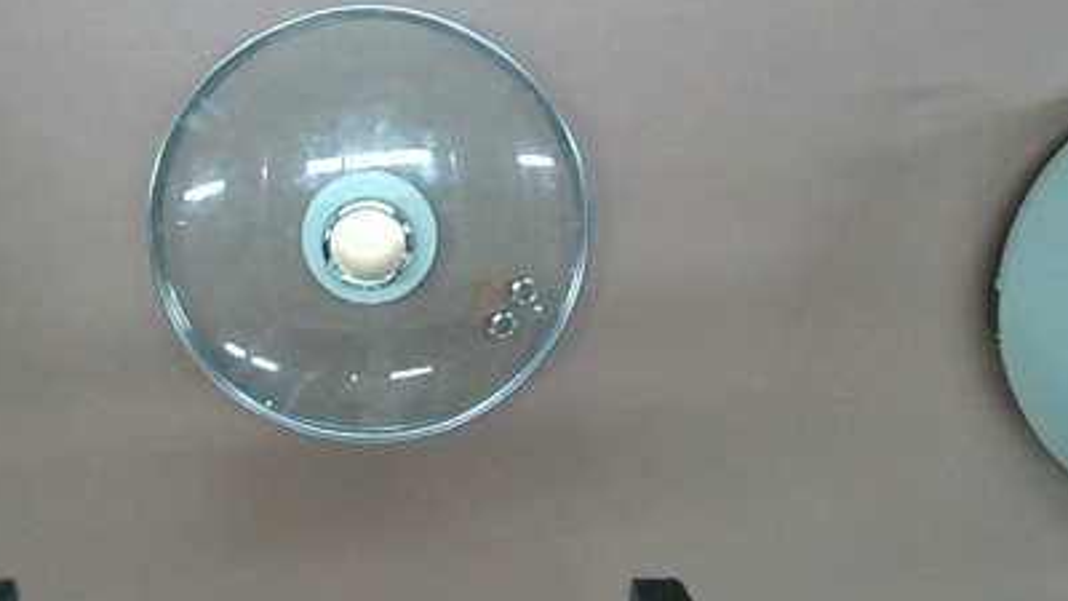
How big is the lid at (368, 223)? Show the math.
Physical size ~ 23.8 cm
Edge pixels: (150, 223), (586, 223)
Size in the image = 586 - 150 = 436 px
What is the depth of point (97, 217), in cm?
56.9
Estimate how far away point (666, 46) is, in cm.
55.7
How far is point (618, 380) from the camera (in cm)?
57.8
